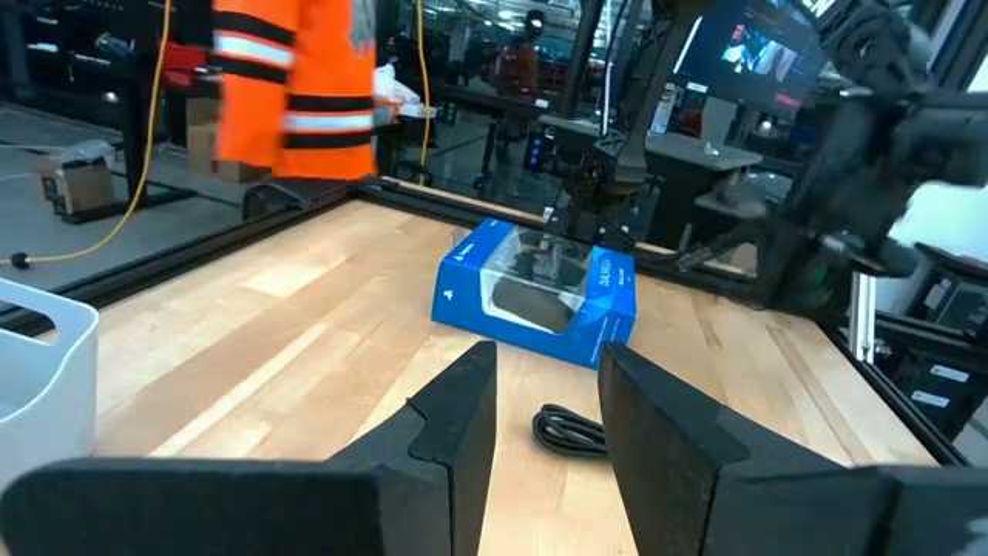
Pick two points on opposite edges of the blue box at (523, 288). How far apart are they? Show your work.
True span ≈ 18.0 cm
Opposite edges: (441, 267), (635, 317)
Span in pixels = √((635 - 441)² + (317 - 267)²) = 200 px
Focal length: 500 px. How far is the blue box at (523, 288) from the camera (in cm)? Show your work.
Depth = focal length × true span / span in pixels = 500 × 18.0 / 200 = 45.0 cm
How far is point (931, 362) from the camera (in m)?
0.662
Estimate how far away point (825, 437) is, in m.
0.426
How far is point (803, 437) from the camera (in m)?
0.419
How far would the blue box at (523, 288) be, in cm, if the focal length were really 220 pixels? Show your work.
Depth = focal length × true span / span in pixels = 220 × 18.0 / 200 = 19.8 cm
